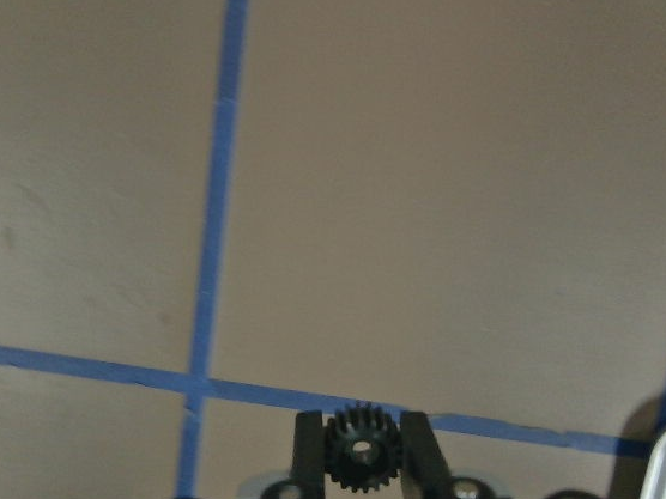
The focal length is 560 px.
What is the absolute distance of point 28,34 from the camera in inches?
9.66

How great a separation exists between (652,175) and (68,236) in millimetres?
279

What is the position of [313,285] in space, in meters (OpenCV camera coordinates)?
(-0.010, 0.017, 0.271)

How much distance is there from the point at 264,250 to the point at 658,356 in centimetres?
20.5

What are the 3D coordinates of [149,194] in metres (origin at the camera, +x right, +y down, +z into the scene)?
(-0.087, -0.026, 0.260)

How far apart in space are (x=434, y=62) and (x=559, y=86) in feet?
0.194

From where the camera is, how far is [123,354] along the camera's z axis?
27.4 centimetres

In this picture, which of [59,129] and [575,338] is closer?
[59,129]

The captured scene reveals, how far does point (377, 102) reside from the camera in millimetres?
256

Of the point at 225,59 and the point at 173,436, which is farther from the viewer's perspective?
the point at 173,436

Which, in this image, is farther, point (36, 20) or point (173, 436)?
point (173, 436)

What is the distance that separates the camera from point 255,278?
0.269 meters

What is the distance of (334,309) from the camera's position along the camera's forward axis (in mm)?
274

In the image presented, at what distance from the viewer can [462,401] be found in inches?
11.23

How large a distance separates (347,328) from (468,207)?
3.26 inches

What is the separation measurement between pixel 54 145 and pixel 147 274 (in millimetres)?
73

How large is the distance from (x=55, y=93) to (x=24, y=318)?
0.360ft

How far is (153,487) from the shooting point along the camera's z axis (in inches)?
11.35

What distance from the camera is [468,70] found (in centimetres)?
25.5

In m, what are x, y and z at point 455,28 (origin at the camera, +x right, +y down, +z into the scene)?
(0.055, -0.100, 0.251)

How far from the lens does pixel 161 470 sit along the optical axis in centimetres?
28.7
